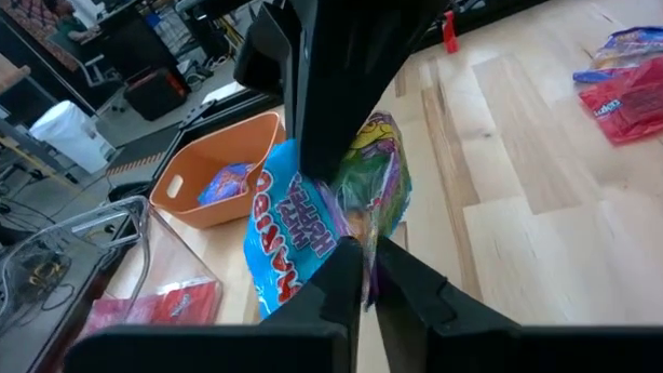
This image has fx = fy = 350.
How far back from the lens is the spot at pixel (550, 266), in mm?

206 mm

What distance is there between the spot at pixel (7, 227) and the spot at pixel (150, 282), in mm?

3567 mm

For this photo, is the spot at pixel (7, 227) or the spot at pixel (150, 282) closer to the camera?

the spot at pixel (150, 282)

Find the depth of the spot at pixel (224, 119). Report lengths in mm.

569 mm

